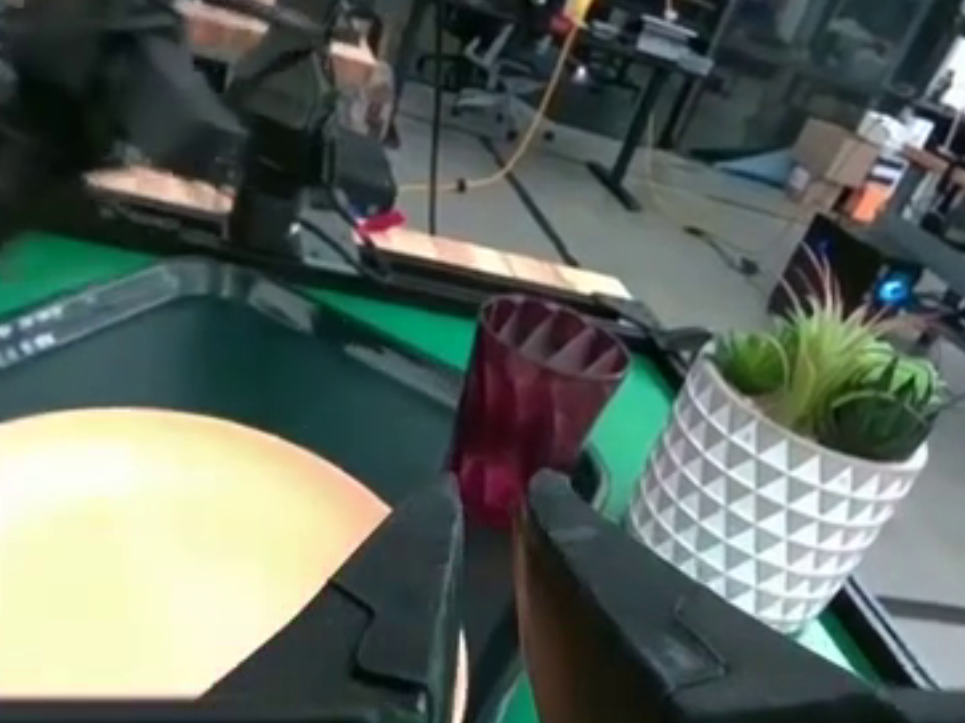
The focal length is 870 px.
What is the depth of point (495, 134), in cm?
435.3
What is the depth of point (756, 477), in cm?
44.6
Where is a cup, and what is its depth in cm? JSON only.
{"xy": [538, 437], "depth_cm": 47.0}
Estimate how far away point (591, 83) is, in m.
4.397
